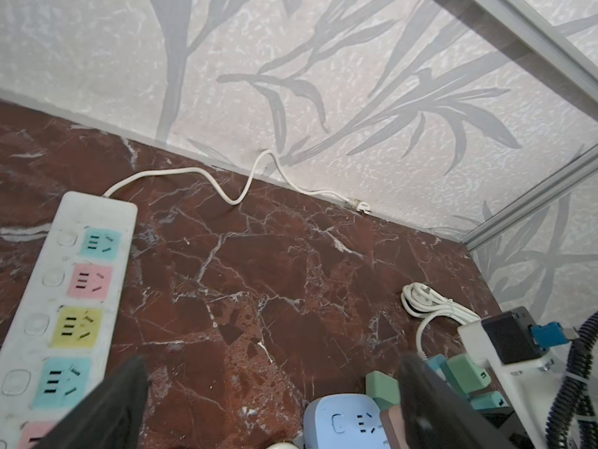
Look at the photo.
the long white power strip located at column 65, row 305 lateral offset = 0.191 metres to the left
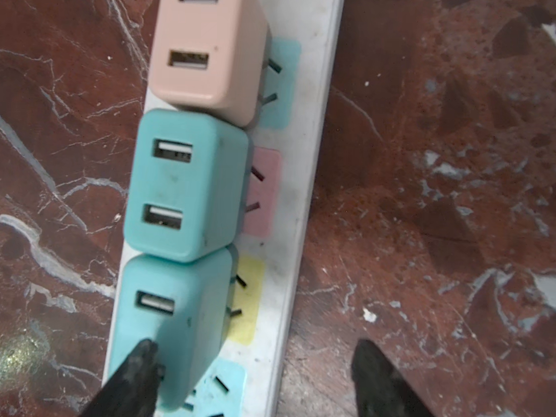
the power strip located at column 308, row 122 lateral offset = 0.024 metres to the right
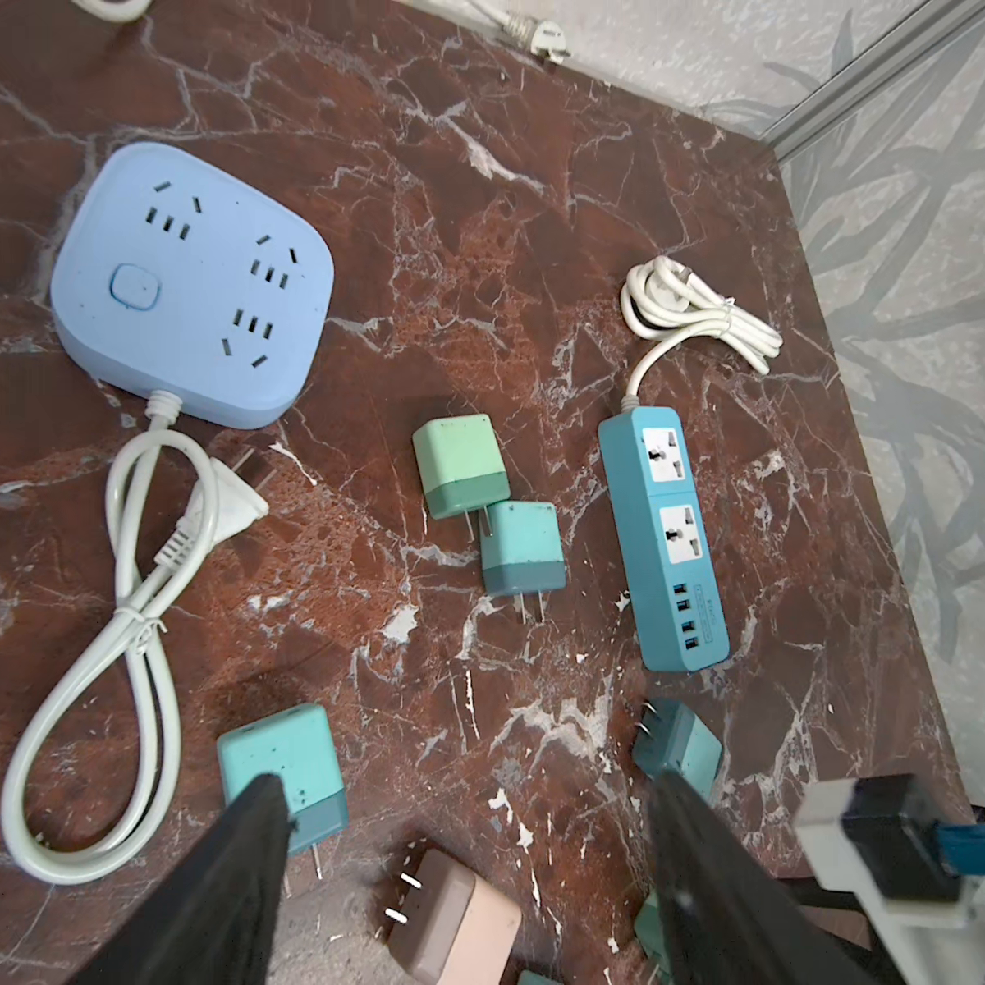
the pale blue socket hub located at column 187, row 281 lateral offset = 0.114 metres to the left
